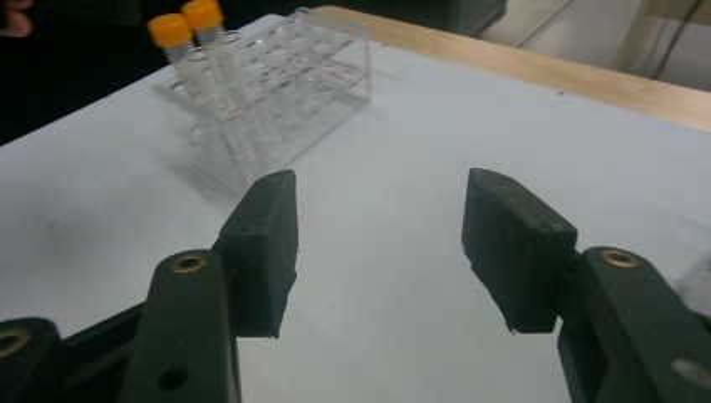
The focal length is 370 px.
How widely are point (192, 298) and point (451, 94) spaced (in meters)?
0.328

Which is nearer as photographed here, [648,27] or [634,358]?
[634,358]

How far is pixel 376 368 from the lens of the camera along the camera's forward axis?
18.8 centimetres

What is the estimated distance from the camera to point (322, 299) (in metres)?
0.217

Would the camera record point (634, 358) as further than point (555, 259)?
No

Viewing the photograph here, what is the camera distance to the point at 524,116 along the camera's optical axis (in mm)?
314

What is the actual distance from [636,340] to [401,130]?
276 mm

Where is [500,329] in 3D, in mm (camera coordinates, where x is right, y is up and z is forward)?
(78, -69, 195)

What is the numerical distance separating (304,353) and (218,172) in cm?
15.4

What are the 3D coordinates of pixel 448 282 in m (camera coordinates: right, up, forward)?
(0.056, -0.048, 0.217)

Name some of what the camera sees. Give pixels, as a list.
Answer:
- clear rack (285, 83)

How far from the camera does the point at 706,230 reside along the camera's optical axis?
223mm

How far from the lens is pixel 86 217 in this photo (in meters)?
0.279

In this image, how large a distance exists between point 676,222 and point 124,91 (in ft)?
1.686

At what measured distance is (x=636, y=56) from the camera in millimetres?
1266

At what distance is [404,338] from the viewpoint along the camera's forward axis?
0.197m

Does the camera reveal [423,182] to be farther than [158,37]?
Yes

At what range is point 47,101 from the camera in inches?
18.78
